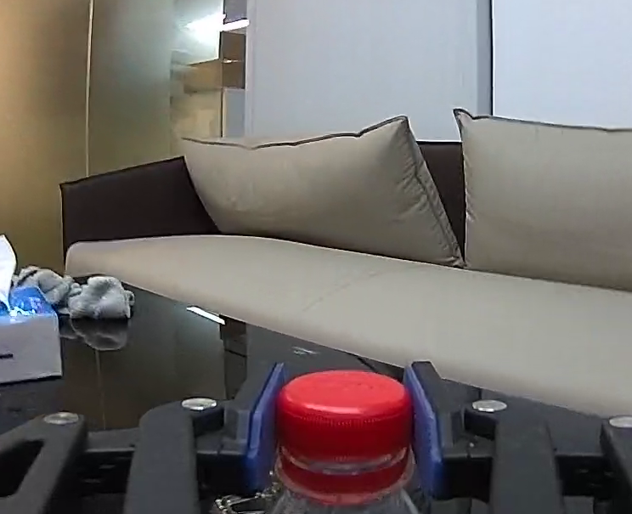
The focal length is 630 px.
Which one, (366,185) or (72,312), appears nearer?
(72,312)

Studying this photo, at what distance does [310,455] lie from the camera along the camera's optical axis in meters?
0.122

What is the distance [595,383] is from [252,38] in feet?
6.945

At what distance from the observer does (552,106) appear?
1.663 m

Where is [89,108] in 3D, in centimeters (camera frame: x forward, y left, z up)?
(322.8, 124.3, 79.9)

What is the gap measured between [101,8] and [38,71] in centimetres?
51.8

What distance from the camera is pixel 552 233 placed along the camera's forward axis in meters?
1.284

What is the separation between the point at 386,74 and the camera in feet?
6.671

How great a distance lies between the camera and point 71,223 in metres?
1.842

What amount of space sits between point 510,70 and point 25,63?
8.059 ft

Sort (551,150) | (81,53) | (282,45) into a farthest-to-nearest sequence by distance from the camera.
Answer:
(81,53), (282,45), (551,150)

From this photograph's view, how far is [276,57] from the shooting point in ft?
7.821

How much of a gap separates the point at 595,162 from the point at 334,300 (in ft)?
2.005

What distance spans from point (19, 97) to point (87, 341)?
8.666ft

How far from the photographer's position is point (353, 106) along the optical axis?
2.148m

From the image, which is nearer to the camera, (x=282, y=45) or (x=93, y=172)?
(x=282, y=45)

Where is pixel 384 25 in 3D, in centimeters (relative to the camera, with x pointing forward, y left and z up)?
(201.5, -22.6, 77.5)

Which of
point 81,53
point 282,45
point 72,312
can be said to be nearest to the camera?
point 72,312

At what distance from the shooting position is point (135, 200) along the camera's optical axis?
196.9cm

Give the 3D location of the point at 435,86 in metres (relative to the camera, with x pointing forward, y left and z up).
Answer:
(1.917, -0.374, 0.538)

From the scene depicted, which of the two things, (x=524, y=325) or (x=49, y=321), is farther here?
(x=524, y=325)

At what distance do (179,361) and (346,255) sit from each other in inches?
33.65

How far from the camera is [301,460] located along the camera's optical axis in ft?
0.405
